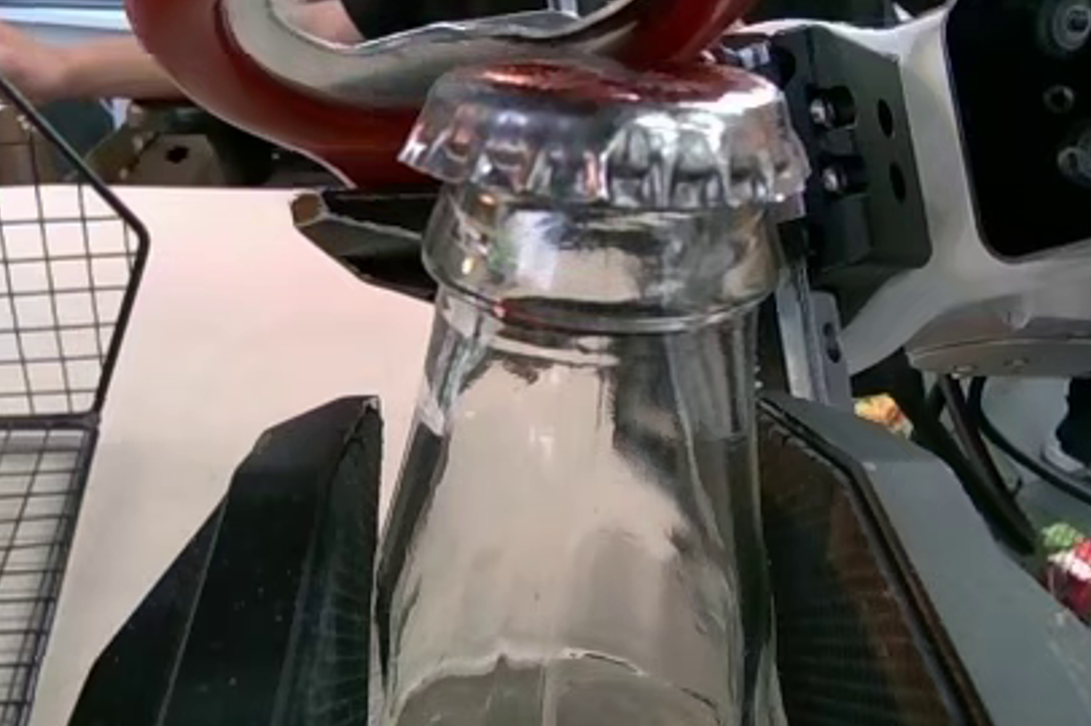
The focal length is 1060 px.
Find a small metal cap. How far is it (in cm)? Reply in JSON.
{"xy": [538, 133], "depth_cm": 7.7}
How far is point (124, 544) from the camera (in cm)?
31.2
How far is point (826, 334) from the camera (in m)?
0.164
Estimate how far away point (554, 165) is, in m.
0.077
